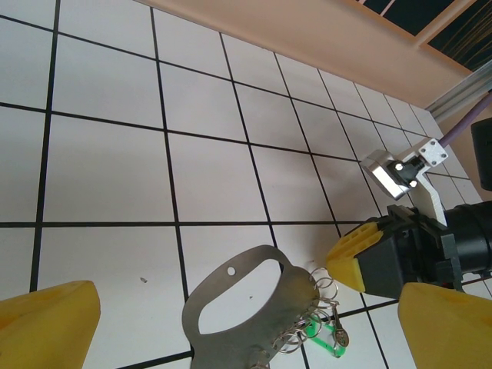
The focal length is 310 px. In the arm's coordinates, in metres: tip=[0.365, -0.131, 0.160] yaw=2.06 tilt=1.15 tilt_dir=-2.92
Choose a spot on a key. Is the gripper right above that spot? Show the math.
Key: pixel (340, 334)
Going straight down, the gripper lands at: (131, 351)
Offset right in the picture ≈ 0.190 m
Offset up in the picture ≈ 0.027 m
Picture right, in the arm's axes = (cos(yaw), sin(yaw)) = (cos(2.06), sin(2.06)) = (-0.470, 0.883)
Picture up, in the arm's axes = (-sin(yaw), cos(yaw)) = (-0.883, -0.470)
Move = offset right × picture right + offset up × picture up = 0.190 × (-0.470, 0.883) + 0.027 × (-0.883, -0.470) = (-0.113, 0.155) m
Target = tip + move = (0.365, -0.131) + (-0.113, 0.155) = (0.252, 0.024) m
Length of the move = √((-0.113)² + 0.155²) = 0.192 m
Lined up (within 0.02 m)? 0.192 ≥ 0.02, so no
